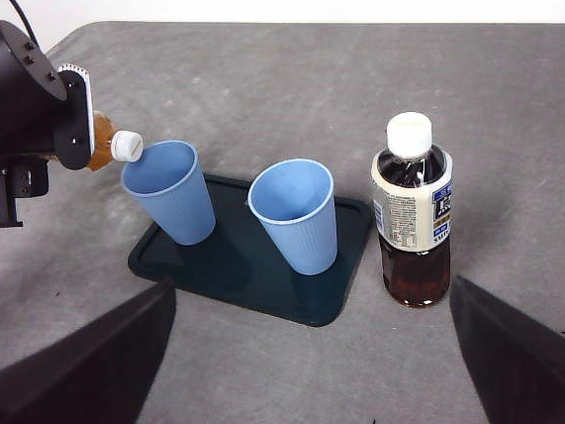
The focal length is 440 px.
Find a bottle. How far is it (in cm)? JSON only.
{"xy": [411, 171], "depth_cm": 31.6}
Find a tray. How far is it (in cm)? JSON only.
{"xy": [237, 267], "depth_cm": 49.3}
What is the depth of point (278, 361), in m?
0.421
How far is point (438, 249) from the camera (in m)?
0.367
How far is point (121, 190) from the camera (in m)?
0.613
